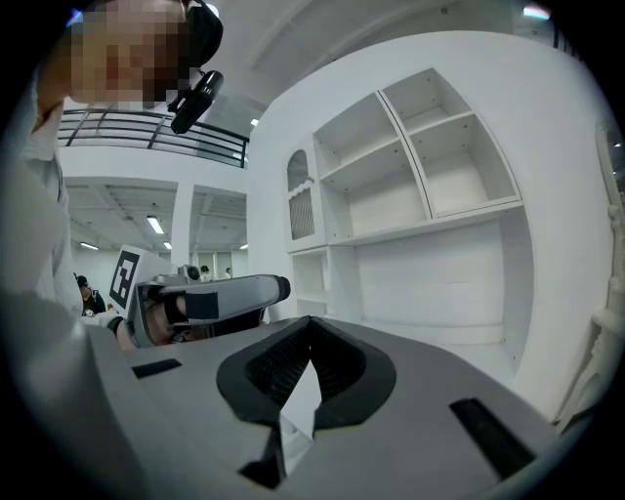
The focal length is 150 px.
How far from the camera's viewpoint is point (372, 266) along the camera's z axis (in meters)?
0.739

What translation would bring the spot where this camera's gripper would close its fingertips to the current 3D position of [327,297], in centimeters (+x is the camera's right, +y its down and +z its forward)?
(8.2, 18.7, 58.4)

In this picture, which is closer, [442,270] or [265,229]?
[442,270]

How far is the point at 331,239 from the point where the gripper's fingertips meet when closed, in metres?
0.569

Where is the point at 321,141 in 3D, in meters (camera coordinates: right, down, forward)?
(0.057, -0.633, 0.764)

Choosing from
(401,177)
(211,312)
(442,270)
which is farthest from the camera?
(401,177)

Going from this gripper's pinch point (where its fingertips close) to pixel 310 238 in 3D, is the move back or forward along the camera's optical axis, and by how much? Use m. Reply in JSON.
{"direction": "forward", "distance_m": 0.595}

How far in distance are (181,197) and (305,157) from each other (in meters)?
1.796

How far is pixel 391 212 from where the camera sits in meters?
0.663

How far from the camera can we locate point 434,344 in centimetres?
47.9

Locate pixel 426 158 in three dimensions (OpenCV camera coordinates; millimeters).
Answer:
(501, -391, 494)

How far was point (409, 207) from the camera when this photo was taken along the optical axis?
599 mm

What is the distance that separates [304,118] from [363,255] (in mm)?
1391

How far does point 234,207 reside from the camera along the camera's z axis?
2544mm

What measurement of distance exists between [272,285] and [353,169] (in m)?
0.659

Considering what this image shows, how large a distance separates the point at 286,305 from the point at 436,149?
1381mm

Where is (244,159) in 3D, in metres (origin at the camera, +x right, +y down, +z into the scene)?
(-1.196, -1.564, 2.262)

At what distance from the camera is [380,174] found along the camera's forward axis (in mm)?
644

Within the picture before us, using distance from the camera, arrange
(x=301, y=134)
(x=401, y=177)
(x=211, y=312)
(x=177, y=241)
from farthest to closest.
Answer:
(x=177, y=241), (x=301, y=134), (x=401, y=177), (x=211, y=312)

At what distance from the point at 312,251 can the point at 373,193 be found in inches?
17.45

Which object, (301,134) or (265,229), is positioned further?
(265,229)

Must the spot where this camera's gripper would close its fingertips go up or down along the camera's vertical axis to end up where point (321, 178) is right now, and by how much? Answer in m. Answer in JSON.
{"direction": "up", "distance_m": 0.387}

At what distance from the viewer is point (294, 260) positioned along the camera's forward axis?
838mm

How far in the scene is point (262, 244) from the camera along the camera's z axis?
163.1cm

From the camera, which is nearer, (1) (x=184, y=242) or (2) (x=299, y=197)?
(2) (x=299, y=197)

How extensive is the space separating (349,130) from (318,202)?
19.32 inches

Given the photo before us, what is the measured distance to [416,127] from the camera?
0.529m
